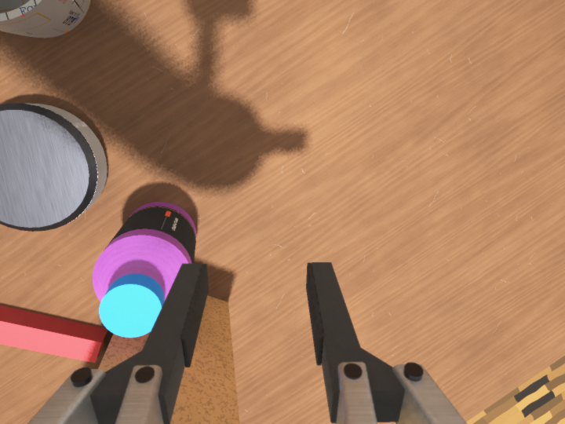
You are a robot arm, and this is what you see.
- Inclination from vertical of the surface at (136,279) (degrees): 0°
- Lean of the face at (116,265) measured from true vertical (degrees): 32°
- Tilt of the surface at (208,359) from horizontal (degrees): 90°
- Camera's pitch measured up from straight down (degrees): 18°
